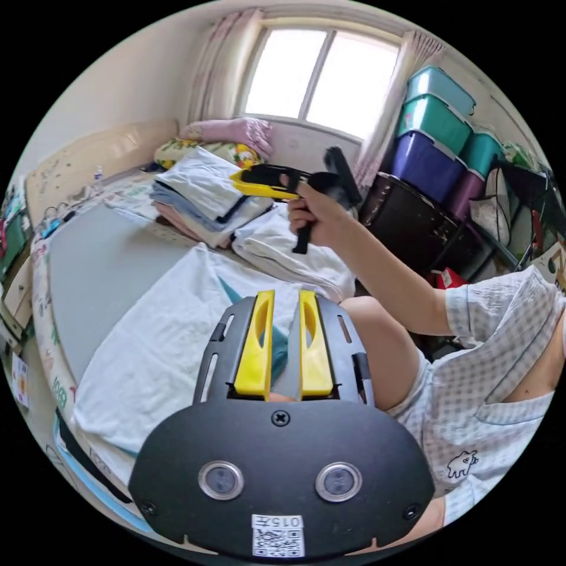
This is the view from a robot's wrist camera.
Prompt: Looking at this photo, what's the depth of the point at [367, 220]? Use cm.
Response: Close to 104.0 cm.

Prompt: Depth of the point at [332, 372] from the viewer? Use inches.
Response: Around 2.6 in.

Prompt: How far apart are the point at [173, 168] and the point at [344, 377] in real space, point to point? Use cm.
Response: Straight line: 85.5 cm.

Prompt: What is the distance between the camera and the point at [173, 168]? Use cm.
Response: It's 48.6 cm away.

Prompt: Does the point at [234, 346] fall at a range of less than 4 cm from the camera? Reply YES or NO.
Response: NO.

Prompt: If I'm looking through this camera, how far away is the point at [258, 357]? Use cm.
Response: 7.2 cm from the camera.

